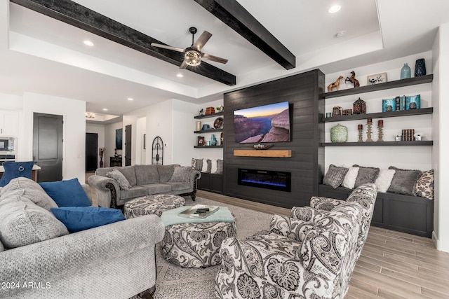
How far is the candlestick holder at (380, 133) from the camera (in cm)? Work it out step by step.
Opposite edges: (380, 125), (380, 141)
Actual span ≈ 29.9 cm
Apparent span = 141 − 125 = 16 px
Focal length ≈ 210 px
Distance from the camera = focal length × actual span ÷ apparent span = 210 × 29.9 ÷ 16 = 392.4 cm
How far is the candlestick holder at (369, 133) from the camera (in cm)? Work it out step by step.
Opposite edges: (369, 121), (369, 142)
Actual span ≈ 37.5 cm
Apparent span = 142 − 121 = 21 px
Distance from the camera = focal length × actual span ÷ apparent span = 210 × 37.5 ÷ 21 = 375.0 cm
